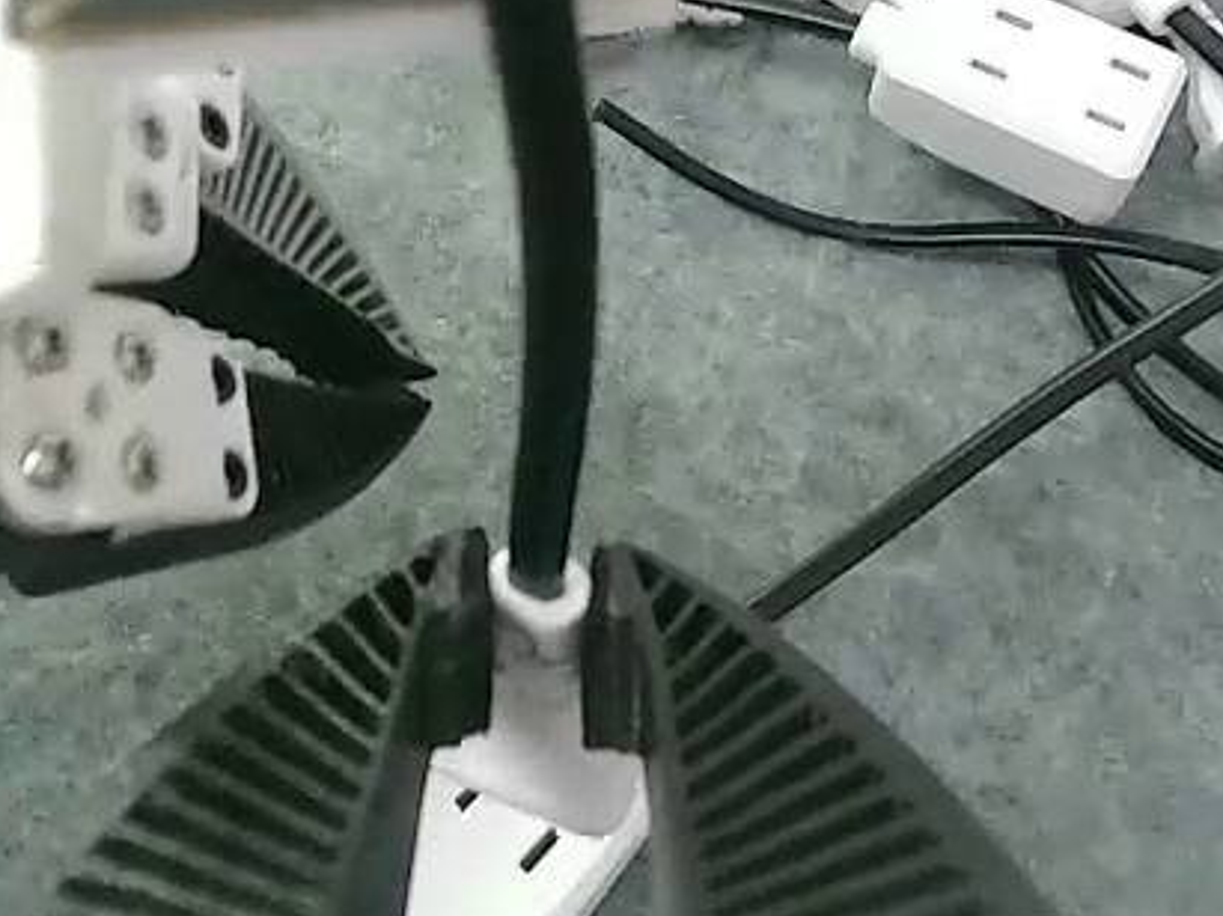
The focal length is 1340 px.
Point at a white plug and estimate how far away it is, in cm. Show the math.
Location: (1025, 90)
Edges: (859, 24), (1153, 148)
Apparent size = sqrt((1153 - 859)^2 + (148 - 24)^2) = 319 px
True size ≈ 5.7 cm
Distance from the camera = focal length * true size / apparent size = 1340 * 5.7 / 319 = 23.9 cm
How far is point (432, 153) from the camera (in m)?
0.262
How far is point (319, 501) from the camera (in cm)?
16.6
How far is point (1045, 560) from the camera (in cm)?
22.3
